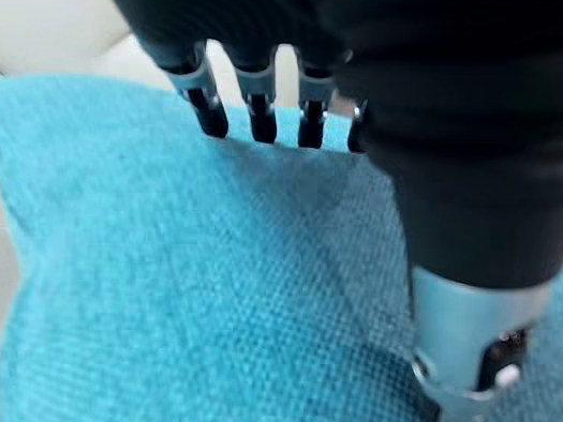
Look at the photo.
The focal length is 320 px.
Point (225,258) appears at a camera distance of 11.0 centimetres.
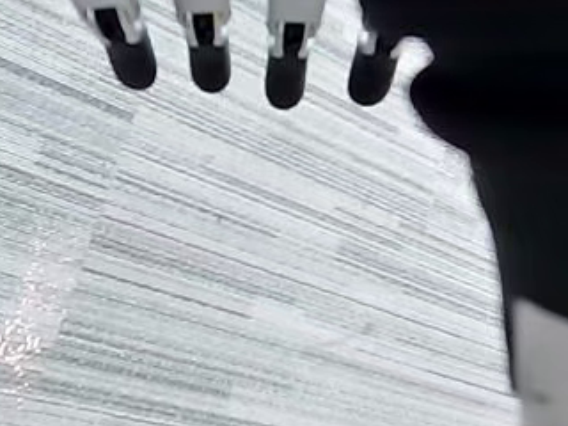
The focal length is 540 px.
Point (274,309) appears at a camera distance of 66.7 centimetres.
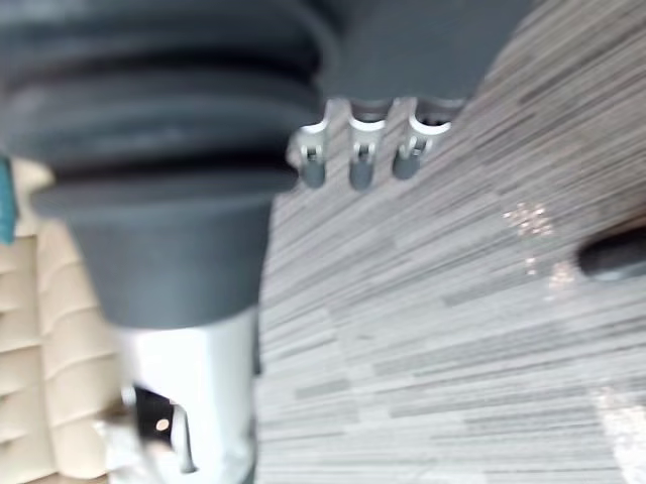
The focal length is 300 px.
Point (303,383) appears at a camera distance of 85.8 centimetres.
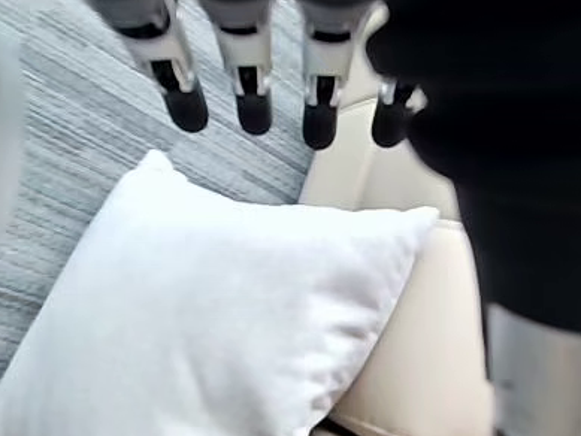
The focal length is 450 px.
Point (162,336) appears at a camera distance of 39.2 centimetres.
